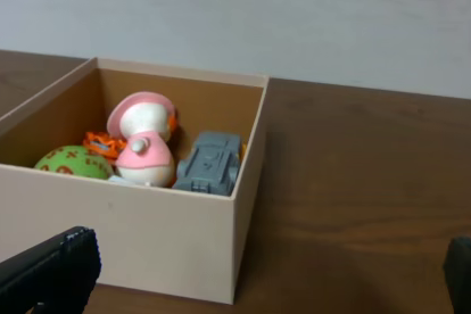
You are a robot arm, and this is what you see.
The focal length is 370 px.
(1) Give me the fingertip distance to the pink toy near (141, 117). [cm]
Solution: 29.9
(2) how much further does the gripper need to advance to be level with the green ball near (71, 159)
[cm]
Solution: 17.8
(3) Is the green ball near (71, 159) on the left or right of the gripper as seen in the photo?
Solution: left
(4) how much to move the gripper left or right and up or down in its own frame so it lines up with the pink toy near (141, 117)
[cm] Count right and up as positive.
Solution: [-12.7, -7.2]
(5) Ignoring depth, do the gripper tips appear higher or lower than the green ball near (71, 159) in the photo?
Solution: lower
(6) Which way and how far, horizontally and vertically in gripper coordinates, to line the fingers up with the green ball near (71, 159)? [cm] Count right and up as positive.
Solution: [-15.6, -7.3]
